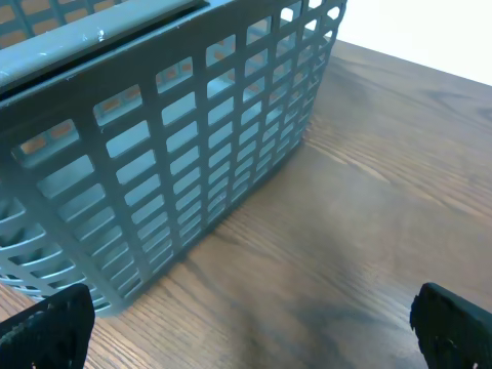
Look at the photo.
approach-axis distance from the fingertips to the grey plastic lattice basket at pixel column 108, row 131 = 88 millimetres.
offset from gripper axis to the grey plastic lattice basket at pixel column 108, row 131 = 70 millimetres left; 23 millimetres up.
